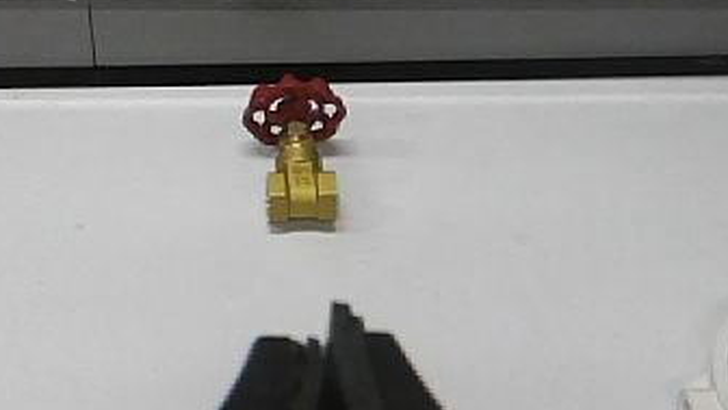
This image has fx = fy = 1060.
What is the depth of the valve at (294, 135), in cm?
52.6
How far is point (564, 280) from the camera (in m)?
0.49
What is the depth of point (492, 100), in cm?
60.2
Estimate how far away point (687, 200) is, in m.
0.54
